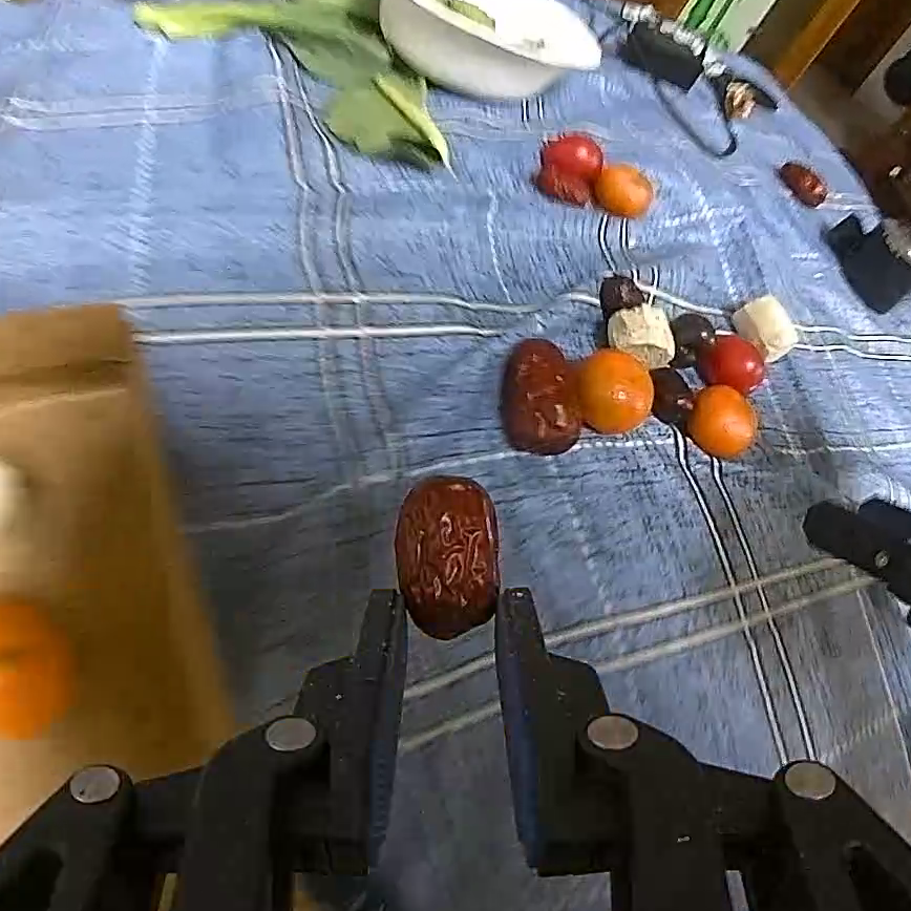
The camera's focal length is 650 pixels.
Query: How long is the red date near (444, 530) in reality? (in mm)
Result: 32 mm.
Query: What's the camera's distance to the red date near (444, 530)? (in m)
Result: 0.122 m.
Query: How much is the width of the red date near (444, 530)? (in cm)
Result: 2.0 cm.
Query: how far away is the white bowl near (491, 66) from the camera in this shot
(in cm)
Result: 30.9 cm.
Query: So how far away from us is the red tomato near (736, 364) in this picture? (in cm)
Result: 28.0 cm.
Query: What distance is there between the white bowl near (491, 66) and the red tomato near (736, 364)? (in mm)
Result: 203 mm.
